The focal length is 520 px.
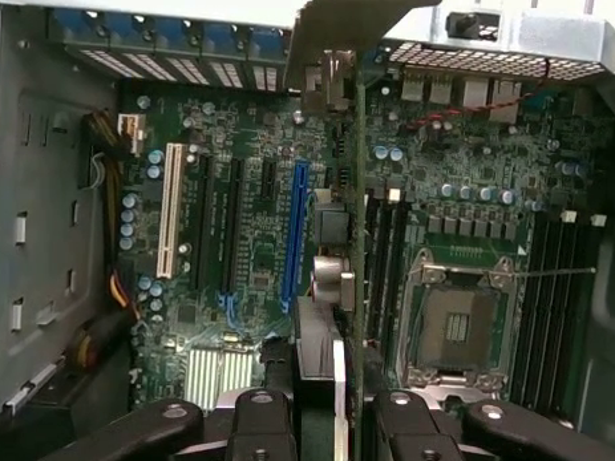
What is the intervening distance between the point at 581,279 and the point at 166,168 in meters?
0.286

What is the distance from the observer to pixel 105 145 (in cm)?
26.7

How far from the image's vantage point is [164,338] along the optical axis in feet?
1.142

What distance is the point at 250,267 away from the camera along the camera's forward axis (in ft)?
1.138

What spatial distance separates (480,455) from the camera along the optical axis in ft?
0.334

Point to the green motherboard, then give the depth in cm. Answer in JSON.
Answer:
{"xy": [223, 213], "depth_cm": 34.1}

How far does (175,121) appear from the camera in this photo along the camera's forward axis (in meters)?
0.332

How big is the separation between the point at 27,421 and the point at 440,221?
26.0cm

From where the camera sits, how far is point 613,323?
1.142ft

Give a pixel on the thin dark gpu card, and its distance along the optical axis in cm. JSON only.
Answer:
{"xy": [326, 359], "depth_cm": 12.7}

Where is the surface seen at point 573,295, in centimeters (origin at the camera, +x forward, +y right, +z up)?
(36.3, 18.1, -4.4)

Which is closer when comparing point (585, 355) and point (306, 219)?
point (306, 219)

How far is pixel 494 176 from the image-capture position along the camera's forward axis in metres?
0.351

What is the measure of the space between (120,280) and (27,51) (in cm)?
15.5

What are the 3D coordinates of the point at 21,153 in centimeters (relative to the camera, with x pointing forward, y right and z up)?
(21.3, -12.0, 3.2)

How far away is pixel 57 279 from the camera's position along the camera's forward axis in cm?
26.6

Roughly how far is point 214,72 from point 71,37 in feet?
0.238

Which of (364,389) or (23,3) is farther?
(23,3)

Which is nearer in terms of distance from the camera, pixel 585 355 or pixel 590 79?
pixel 590 79
